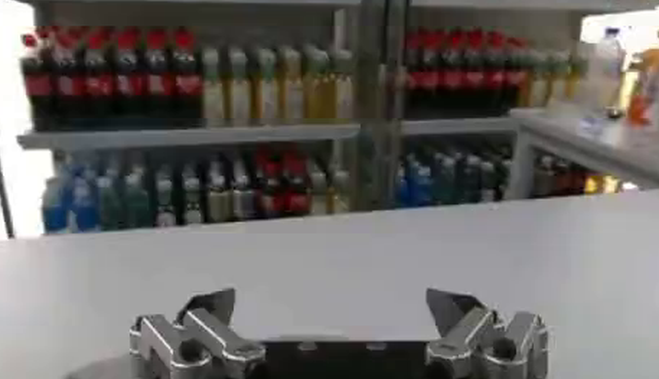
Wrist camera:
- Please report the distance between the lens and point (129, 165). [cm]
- 136.8 cm
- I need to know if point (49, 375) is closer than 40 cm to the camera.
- yes
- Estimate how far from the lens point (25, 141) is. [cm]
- 114.1 cm
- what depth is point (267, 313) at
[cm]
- 40.3 cm
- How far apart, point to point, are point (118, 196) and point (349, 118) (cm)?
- 66.9 cm
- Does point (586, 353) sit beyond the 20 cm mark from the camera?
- yes
